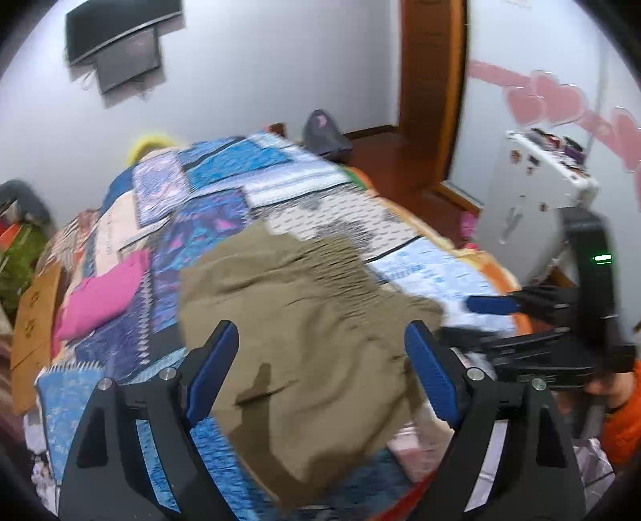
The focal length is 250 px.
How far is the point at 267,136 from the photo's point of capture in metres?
0.673

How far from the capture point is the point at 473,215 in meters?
1.196

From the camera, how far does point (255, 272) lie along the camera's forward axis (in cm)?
22.8

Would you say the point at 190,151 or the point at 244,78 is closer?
the point at 190,151

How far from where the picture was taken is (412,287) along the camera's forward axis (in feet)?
1.014

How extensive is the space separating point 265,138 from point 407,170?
1275 mm

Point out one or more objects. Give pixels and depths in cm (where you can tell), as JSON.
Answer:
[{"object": "pink cloth", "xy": [100, 297]}, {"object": "white cabinet", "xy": [533, 200]}, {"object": "patchwork bedspread", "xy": [224, 192], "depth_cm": 44.6}]

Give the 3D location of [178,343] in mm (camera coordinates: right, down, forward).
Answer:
(-153, 91, 221)

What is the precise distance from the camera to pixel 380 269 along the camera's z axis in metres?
0.340

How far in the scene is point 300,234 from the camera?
0.410 m

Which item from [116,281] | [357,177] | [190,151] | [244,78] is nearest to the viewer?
[116,281]

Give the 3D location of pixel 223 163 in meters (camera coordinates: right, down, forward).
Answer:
(-0.259, -0.253, 0.586)

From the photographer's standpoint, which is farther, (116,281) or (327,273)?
(116,281)

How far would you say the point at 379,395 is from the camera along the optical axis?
13.9cm

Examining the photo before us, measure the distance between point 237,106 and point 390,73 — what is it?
1444 millimetres

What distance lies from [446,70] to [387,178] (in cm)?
108.1

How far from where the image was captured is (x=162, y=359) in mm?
209

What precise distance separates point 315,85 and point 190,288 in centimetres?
185.9
